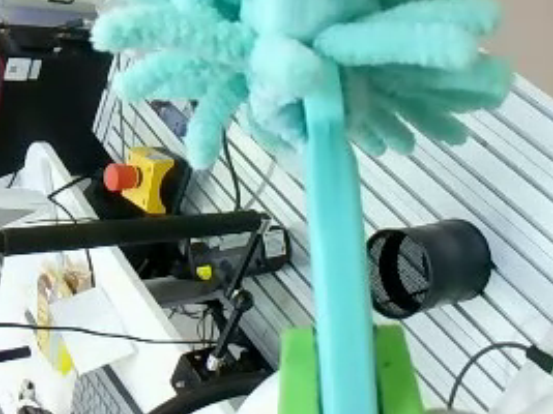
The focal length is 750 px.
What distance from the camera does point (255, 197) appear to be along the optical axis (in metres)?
0.923

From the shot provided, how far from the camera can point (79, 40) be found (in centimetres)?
232.7

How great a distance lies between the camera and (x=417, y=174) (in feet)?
2.425

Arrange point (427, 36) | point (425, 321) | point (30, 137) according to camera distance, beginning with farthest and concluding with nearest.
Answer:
1. point (30, 137)
2. point (425, 321)
3. point (427, 36)

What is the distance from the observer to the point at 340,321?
5.17 inches

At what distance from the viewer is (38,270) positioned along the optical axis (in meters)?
1.152

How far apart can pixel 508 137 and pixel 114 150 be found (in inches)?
27.33

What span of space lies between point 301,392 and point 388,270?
0.542 metres

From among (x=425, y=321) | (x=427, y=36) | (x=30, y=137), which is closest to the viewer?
(x=427, y=36)

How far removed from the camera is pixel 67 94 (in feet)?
7.454

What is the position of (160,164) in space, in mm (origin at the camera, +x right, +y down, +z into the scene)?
(-158, -57, 1002)

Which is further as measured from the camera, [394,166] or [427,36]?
[394,166]

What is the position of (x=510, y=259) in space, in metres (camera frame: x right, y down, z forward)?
(0.215, 0.050, 0.661)

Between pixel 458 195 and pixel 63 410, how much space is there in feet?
2.471

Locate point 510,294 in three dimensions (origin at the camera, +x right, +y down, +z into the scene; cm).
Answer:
(21.5, 8.3, 66.0)

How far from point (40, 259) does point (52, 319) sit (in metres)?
0.125

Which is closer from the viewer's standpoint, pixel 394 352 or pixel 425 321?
pixel 394 352

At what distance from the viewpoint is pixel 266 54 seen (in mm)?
141

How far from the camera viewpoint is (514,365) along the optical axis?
0.658 meters

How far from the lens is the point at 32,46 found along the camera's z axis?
2.203 meters

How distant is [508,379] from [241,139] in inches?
17.77

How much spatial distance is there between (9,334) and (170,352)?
525 millimetres

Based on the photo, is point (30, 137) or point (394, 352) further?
point (30, 137)
